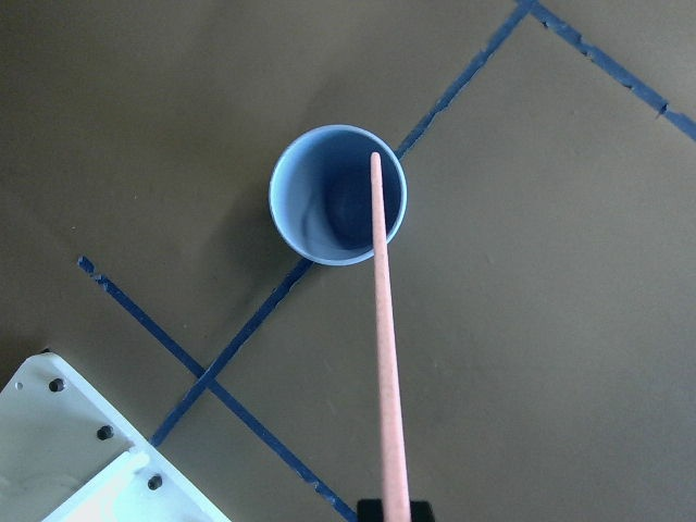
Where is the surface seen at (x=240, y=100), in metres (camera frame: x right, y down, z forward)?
(-0.090, -0.132, 0.419)

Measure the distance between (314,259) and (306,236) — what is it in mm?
40

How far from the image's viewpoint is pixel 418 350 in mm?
402

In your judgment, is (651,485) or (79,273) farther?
(79,273)

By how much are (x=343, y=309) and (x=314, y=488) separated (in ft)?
0.502

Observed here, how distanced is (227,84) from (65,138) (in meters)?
0.158

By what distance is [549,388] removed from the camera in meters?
0.386

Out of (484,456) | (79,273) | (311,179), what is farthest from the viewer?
(79,273)

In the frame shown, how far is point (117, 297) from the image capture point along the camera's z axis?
44.4cm

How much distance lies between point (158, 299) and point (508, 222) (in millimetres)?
300

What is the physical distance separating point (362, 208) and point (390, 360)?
225 mm

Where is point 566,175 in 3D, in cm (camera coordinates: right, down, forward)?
(16.3, -6.3, 37.9)

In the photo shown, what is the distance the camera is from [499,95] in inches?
15.14

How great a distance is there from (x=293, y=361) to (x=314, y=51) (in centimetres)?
25.5

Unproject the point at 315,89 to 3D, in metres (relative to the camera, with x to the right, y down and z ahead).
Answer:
(-0.027, -0.138, 0.409)

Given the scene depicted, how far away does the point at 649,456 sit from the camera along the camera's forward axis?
375 mm

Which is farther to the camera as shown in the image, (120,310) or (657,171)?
(120,310)

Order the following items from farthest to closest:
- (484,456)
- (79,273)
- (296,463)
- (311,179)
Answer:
(79,273) > (296,463) > (484,456) > (311,179)

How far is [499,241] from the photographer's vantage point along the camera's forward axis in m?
0.388

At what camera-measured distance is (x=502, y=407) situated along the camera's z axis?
39.2cm

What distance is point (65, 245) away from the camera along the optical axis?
0.451 metres

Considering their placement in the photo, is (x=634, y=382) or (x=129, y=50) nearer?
(x=634, y=382)

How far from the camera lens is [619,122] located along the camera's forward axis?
371 millimetres
